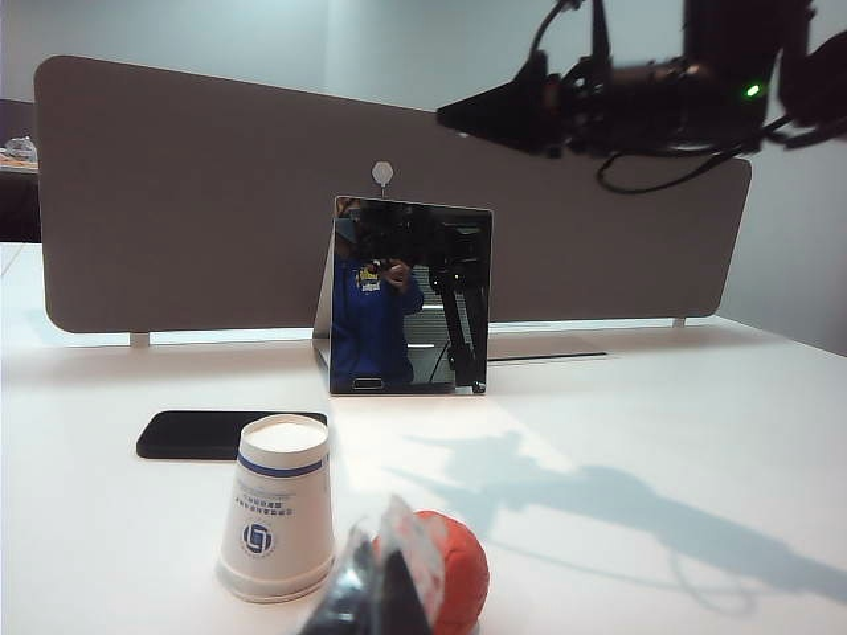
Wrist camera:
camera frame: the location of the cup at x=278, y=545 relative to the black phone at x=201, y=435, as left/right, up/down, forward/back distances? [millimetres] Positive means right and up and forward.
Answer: 116, -33, -179
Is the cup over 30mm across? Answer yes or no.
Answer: Yes
